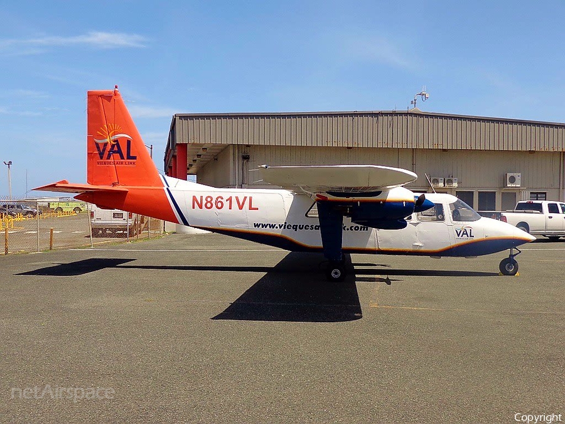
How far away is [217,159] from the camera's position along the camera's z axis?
3044 centimetres

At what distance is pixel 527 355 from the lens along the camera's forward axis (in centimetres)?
537

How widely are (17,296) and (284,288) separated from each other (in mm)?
5561

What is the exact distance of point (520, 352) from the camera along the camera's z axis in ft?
18.0

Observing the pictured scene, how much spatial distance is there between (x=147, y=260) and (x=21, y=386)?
9245mm

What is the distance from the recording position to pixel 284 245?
36.8 ft

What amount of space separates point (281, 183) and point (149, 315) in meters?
3.42

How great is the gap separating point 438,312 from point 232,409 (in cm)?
483

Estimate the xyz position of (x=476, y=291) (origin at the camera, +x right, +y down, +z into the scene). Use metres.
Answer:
(4.31, 1.78, 9.12)

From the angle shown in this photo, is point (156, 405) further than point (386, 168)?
No

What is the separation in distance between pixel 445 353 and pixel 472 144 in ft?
73.7

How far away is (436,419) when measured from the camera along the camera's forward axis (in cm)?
379

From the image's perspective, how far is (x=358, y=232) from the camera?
427 inches

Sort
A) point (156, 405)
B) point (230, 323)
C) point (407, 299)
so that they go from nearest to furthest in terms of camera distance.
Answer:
point (156, 405) → point (230, 323) → point (407, 299)

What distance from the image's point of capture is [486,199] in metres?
26.2

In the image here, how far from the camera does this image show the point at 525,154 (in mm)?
26172

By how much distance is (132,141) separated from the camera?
1181 cm

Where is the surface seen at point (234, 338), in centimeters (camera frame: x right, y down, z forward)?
(-70, 185, 596)

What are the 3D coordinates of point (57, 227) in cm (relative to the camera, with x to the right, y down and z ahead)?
(-1699, 114, 3089)

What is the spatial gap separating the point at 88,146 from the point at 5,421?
9487 millimetres

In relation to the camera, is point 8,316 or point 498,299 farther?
point 498,299

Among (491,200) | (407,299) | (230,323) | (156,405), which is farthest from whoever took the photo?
(491,200)

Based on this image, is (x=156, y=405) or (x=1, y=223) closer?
(x=156, y=405)
